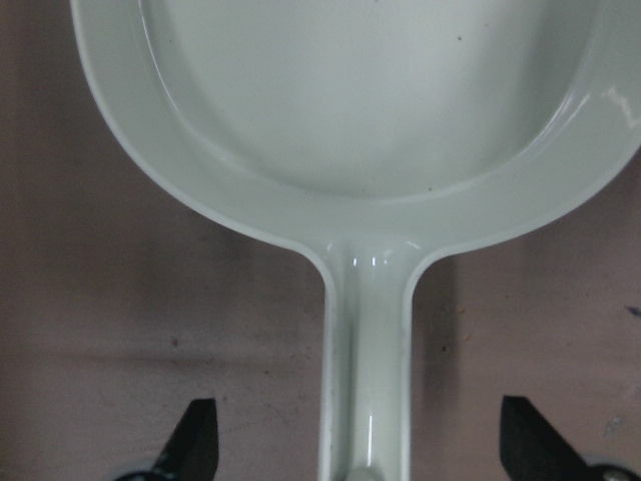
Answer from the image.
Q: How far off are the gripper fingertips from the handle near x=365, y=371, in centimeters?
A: 1.3 centimeters
